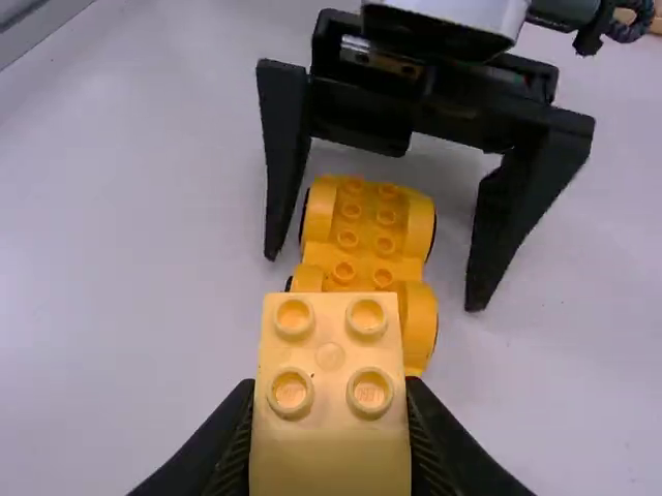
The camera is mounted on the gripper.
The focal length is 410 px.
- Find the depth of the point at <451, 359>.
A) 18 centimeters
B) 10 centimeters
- A)
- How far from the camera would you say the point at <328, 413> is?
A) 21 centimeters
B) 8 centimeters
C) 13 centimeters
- B)
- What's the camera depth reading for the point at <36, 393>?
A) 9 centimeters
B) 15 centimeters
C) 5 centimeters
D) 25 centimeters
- B)
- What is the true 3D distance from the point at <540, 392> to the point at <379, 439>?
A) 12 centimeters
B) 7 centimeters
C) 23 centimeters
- A)
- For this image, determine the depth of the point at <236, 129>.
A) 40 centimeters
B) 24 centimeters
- B)
